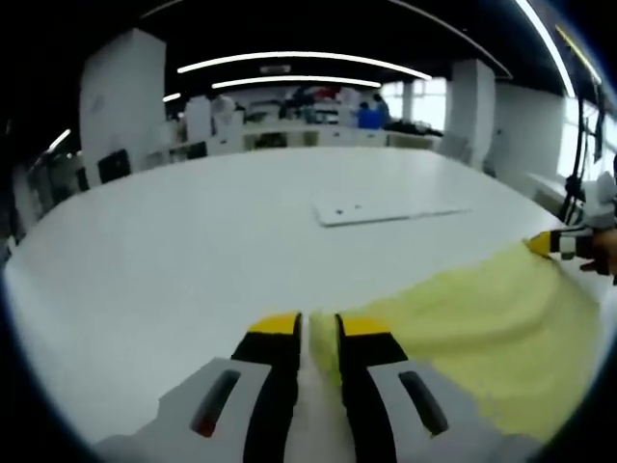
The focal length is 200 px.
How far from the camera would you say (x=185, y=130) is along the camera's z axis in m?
1.670

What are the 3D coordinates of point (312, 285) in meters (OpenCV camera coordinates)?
(-0.003, 0.050, 0.170)

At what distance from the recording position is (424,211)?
0.292 m

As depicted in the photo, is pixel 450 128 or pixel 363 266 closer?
pixel 363 266

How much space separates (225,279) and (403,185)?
0.376 m

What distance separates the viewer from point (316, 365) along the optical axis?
107mm

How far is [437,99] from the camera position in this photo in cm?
366.0

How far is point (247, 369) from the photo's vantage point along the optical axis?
0.189ft

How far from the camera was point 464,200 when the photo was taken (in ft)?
1.144

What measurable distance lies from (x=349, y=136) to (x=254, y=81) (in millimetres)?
4759

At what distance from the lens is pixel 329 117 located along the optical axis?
4.757m

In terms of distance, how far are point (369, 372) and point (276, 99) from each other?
21.118ft

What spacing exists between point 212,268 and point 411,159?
2.302 feet

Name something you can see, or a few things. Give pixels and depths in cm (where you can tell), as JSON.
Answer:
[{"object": "flat white rectangular template sheet", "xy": [389, 207], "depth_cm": 30.0}, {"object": "large white table", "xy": [192, 252], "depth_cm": 20.5}, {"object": "pale yellow cloth garment", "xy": [492, 318]}]

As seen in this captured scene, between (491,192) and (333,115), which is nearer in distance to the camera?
(491,192)

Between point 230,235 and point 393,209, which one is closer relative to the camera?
point 230,235

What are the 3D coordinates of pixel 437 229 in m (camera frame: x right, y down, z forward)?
(0.168, 0.003, 0.250)

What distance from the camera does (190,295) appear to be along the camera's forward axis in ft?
0.497
